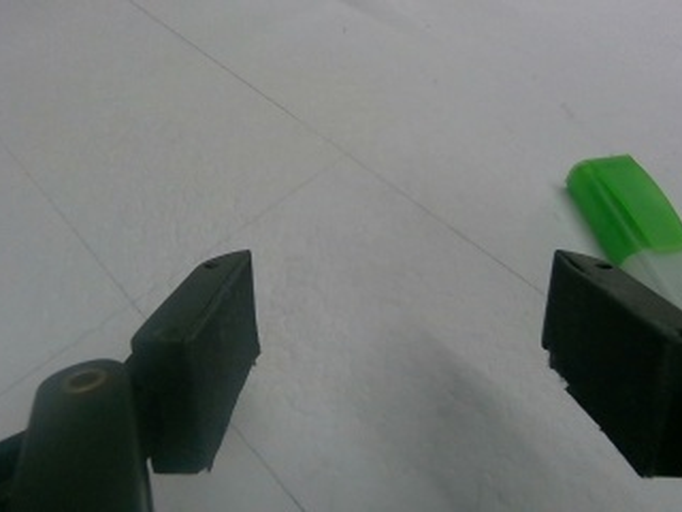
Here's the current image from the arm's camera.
Can you tell how much farther the camera is from the surface at (248, 449) than from the surface at (561, 267) (centimetres)?
around 3.0 cm
If you stretched a string from the surface at (254, 233) straight to the highlighter @ (642, 214), how long would it be (centimetres)?
around 12.7 cm
In the actual world, the surface at (450, 24) is how far from the surface at (335, 297) (centimetres)?
around 16.6 cm
